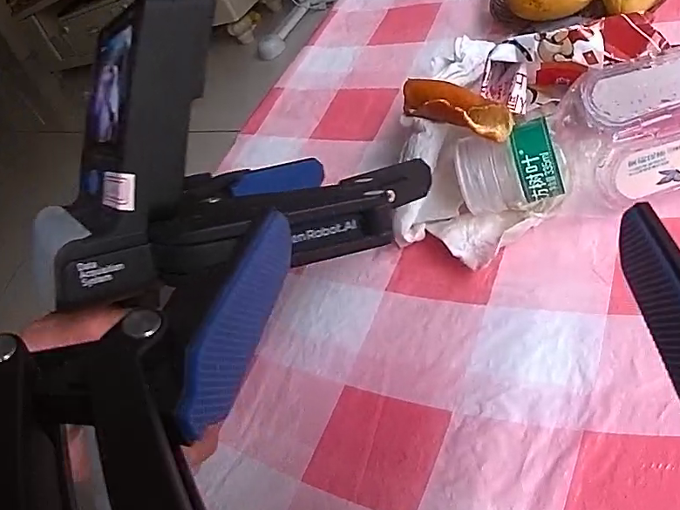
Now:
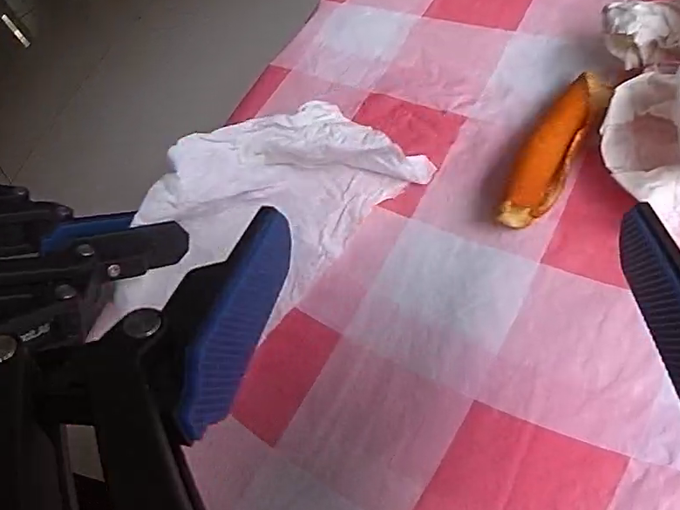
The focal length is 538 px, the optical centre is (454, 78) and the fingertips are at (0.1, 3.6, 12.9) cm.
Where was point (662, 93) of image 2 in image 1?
[450, 163]
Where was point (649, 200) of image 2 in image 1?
[449, 237]
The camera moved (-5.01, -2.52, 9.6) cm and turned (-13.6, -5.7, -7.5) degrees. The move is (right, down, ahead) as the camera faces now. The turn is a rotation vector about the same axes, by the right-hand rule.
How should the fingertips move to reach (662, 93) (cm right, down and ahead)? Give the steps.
Same point in image 1: (450, 163)
Lens distortion: too large to triangulate
Estimated depth ≈ 19.1 cm
Right of the camera ≈ 7.8 cm
Down from the camera ≈ 0.6 cm
From the fingertips = (right, down, depth) − fingertips = (7.8, 0.6, 19.1) − (0.1, 3.6, 12.9) = (7.7, -3.0, 6.2) cm
Would the fingertips close on that exact spot? no
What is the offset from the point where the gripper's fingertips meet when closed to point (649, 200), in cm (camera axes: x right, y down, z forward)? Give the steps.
Same point in image 1: (449, 237)
Lens distortion: too large to triangulate
Estimated depth ≈ 17.5 cm
Right of the camera ≈ 6.8 cm
Down from the camera ≈ 4.2 cm
From the fingertips = (right, down, depth) − fingertips = (6.8, 4.2, 17.5) − (0.1, 3.6, 12.9) = (6.7, 0.6, 4.6) cm
Would the fingertips close on that exact spot? no
